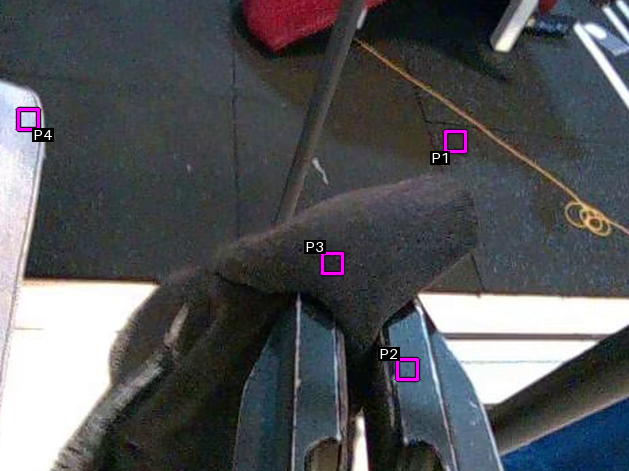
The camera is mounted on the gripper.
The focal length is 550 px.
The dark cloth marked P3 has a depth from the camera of 85 millimeters.
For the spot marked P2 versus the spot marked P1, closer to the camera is the spot marked P2.
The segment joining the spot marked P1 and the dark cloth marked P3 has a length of 1265 millimeters.
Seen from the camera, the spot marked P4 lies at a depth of 602 millimeters.
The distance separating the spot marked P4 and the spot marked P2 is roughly 639 millimeters.
